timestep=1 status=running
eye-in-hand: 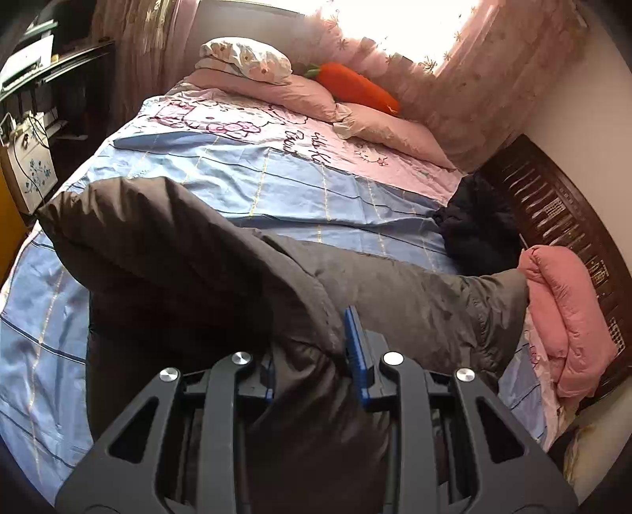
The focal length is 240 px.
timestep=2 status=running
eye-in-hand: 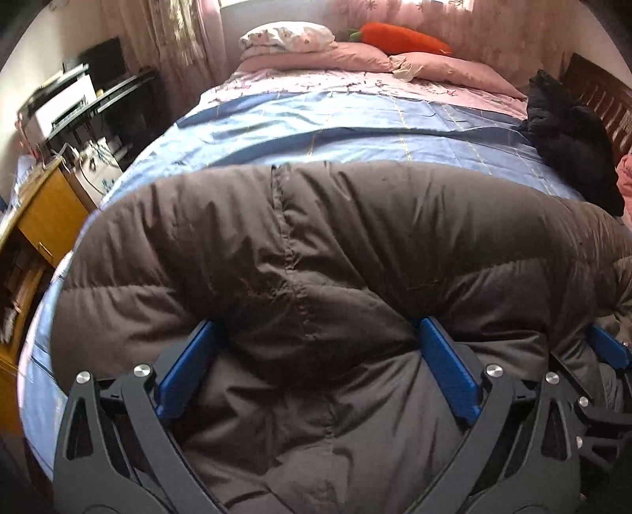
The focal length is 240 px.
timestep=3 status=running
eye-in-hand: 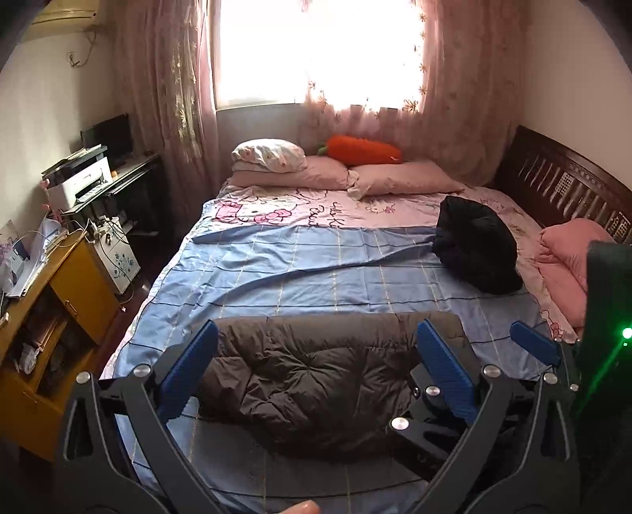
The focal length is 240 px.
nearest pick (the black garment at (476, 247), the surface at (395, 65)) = The black garment at (476, 247).
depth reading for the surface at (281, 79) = 129.0 cm.
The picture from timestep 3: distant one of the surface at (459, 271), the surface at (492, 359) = The surface at (459, 271).
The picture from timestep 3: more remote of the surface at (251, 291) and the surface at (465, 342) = The surface at (251, 291).
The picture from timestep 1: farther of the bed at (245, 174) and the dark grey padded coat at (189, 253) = The bed.
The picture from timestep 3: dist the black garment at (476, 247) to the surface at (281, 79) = 148.1 cm.
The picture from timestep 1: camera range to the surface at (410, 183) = 82.6 cm.
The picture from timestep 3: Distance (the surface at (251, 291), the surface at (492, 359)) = 72.0 cm.
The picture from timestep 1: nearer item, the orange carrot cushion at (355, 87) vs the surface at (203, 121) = The surface at (203, 121).
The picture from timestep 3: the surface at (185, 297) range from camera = 65.5 cm.
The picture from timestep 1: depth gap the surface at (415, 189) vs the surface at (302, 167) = 20.0 cm.
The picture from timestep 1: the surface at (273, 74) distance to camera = 77.5 cm.
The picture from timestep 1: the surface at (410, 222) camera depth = 63.9 cm.
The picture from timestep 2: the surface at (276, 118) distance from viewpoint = 45.2 cm.
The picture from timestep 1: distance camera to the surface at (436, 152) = 108.8 cm.
